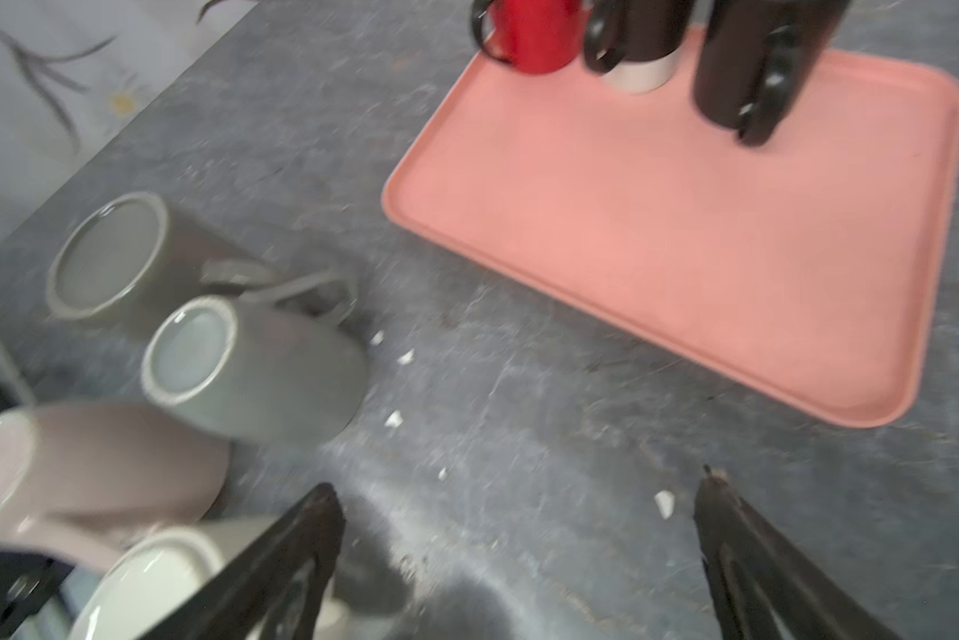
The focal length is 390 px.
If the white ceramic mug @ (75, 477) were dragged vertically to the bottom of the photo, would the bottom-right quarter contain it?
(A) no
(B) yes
A
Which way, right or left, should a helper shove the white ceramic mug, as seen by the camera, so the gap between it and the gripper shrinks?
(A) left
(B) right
B
